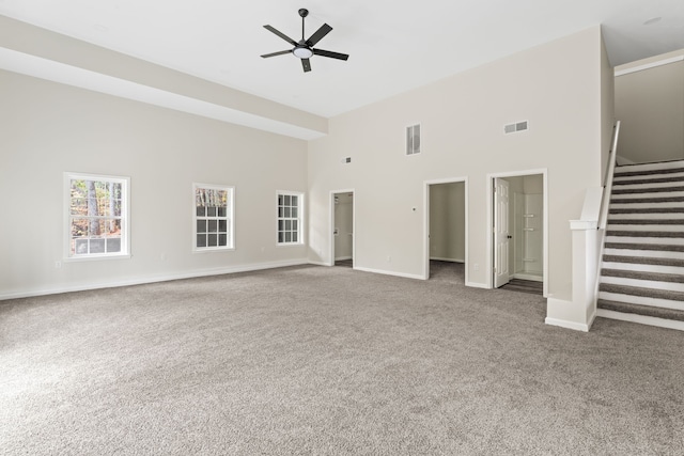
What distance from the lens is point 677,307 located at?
3.65 metres

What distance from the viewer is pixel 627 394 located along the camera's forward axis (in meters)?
2.23

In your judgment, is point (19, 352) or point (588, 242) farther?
point (588, 242)

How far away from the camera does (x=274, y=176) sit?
27.5ft

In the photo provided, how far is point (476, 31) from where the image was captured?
15.3 ft

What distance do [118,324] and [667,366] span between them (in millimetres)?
5433

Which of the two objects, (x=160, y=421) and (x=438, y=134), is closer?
(x=160, y=421)

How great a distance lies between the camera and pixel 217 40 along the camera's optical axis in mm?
4852

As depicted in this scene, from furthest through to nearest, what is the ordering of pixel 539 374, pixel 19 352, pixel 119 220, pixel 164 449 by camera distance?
pixel 119 220, pixel 19 352, pixel 539 374, pixel 164 449

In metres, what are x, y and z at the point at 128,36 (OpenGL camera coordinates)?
(-3.11, 2.79, -4.73)

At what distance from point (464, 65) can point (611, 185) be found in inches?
127

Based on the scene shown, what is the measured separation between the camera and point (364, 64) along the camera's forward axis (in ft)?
18.5

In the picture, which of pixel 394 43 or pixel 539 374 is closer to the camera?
pixel 539 374

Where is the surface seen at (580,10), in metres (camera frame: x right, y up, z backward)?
(3.11, 2.84, -4.22)

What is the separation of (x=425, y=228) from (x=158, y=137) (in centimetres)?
567

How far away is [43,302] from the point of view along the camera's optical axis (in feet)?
15.8

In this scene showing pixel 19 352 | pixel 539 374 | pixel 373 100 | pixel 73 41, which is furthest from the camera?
pixel 373 100

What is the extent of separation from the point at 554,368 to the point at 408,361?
1150 millimetres

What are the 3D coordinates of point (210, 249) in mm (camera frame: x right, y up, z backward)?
(-2953, -478, -7254)

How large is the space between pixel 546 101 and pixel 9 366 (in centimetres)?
709

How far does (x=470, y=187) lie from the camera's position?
5887 mm

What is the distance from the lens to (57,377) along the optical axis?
98.5 inches

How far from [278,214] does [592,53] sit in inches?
271
